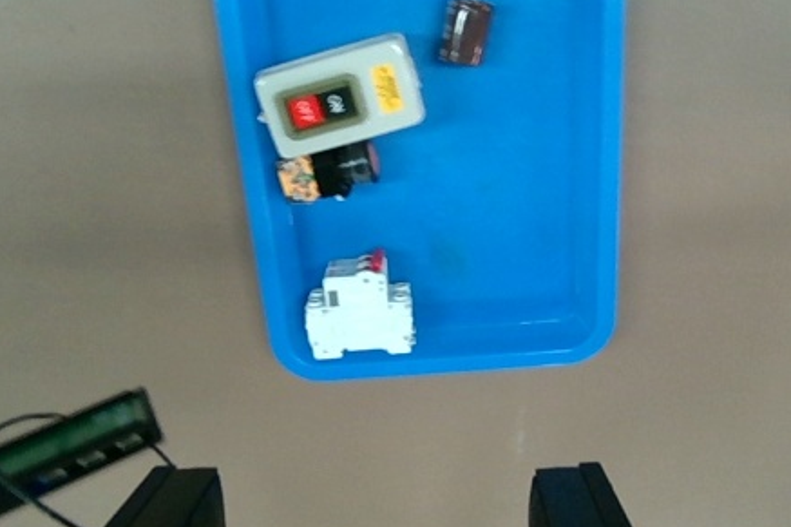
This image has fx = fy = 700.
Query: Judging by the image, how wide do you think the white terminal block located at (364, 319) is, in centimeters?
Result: The breadth of the white terminal block located at (364, 319) is about 7.9 cm.
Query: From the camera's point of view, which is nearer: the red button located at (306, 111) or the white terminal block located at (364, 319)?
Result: Of the red button located at (306, 111) and the white terminal block located at (364, 319), the one in front from the camera's view is the red button.
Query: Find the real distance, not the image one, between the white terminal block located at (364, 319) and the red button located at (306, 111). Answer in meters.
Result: The distance of the white terminal block located at (364, 319) from the red button located at (306, 111) is about 0.162 m.
